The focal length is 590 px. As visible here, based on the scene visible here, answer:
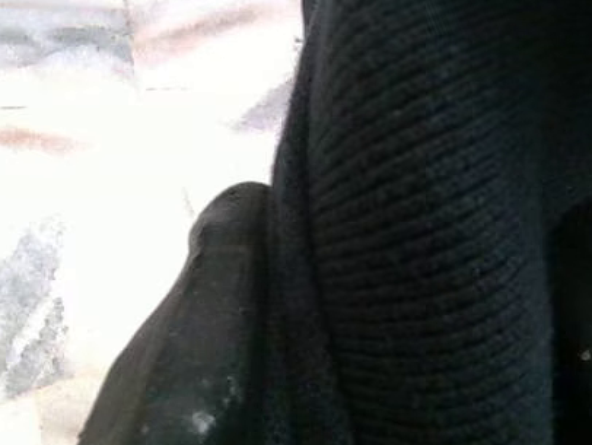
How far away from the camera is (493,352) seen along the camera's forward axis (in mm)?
56

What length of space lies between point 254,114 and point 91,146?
25.7 cm

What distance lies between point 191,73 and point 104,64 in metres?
0.140

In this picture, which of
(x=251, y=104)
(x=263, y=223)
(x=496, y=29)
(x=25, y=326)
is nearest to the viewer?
(x=496, y=29)

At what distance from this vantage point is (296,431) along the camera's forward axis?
0.207 ft

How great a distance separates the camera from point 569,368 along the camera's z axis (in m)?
0.058

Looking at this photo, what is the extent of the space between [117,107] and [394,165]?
0.947 m

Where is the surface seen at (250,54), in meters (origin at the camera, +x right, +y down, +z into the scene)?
(-0.079, -0.289, 1.007)

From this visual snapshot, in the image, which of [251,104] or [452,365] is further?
[251,104]

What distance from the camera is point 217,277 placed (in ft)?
0.222

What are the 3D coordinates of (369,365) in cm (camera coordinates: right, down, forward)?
(0.8, 1.5, 6.2)

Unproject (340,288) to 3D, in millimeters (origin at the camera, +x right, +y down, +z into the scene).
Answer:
(5, 7, 63)

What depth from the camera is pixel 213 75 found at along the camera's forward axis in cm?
98.3

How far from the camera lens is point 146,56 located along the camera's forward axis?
0.983 m

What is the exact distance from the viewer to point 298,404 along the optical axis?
0.064 m

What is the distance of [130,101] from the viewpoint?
0.945 metres

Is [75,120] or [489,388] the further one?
[75,120]

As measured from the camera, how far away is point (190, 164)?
915 mm

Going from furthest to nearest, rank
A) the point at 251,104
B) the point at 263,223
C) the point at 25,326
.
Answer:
the point at 251,104 > the point at 25,326 > the point at 263,223

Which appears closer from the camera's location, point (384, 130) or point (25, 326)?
point (384, 130)

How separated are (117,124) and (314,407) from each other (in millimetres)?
923

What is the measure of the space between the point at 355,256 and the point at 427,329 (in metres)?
0.010
